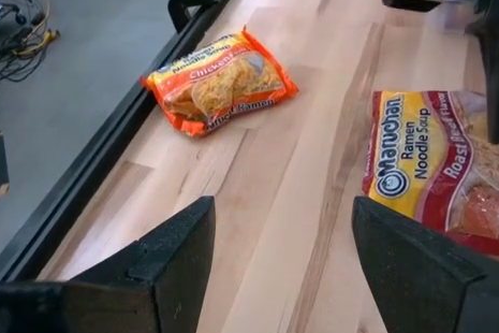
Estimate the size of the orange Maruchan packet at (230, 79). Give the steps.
Physical size ≈ 12.9 cm
Edge pixels: (165, 112), (274, 58)
Apparent size = √((274 − 165)² + (112 − 58)²) = 122 px
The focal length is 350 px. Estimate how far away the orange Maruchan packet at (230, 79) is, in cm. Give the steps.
Distance from the camera = focal length × physical size / apparent size = 350 × 12.9 / 122 = 37.0 cm
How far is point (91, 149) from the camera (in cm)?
36.7
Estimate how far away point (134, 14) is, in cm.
232.1
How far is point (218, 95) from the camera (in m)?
0.346
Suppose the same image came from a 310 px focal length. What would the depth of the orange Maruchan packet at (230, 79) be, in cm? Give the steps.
Distance from the camera = focal length × physical size / apparent size = 310 × 12.9 / 122 = 32.8 cm
